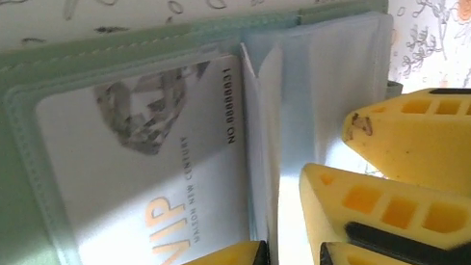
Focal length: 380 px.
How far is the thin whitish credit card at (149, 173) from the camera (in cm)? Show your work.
Real span ~ 5.5 cm
Endpoints: (62, 200), (244, 145)
Span in pixels = sqrt((244 - 62)**2 + (200 - 145)**2) = 190 px
Distance = focal length * real span / span in pixels = 380 * 5.5 / 190 = 11.0 cm
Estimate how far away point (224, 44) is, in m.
0.11
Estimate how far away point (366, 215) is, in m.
0.10
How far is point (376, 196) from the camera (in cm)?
11.0
